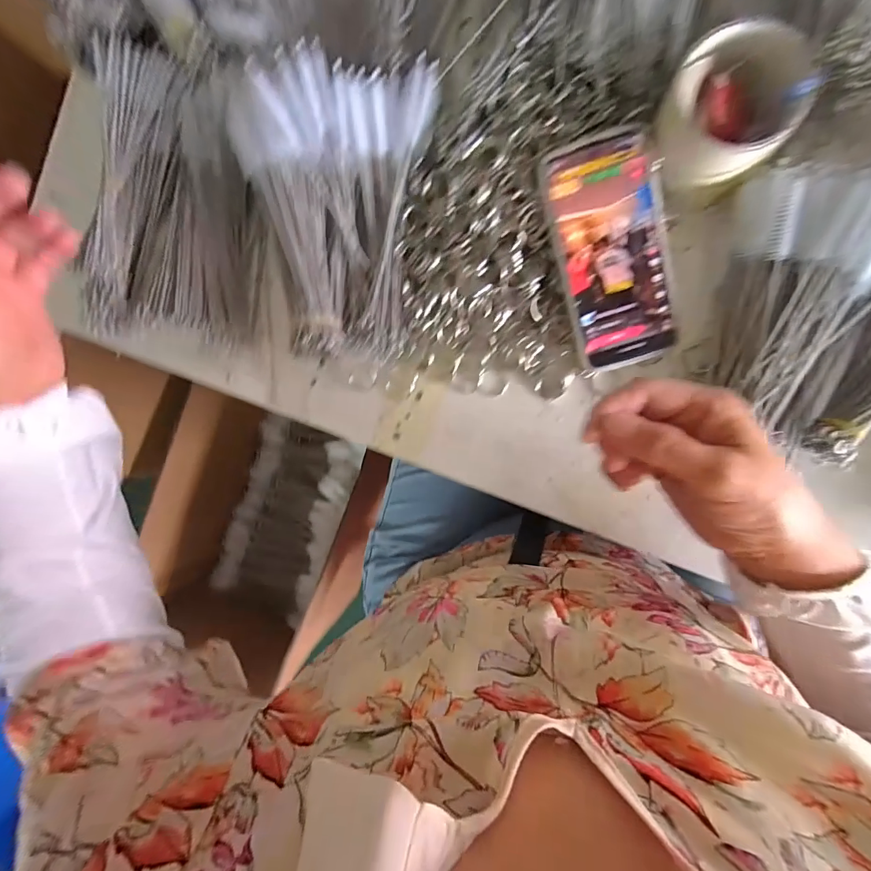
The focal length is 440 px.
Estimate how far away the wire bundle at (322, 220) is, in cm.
34.7
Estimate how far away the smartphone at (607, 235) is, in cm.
33.5
